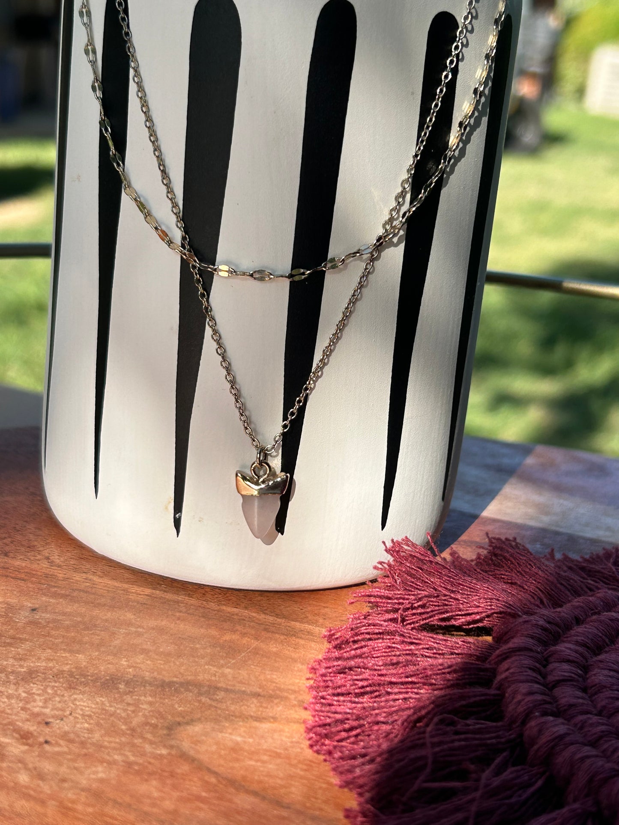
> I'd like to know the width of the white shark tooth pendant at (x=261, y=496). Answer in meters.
0.010 meters
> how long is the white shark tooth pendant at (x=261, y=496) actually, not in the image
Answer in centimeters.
1.8 centimeters
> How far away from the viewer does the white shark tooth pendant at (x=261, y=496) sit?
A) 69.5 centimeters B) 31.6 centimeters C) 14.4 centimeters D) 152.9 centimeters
B)
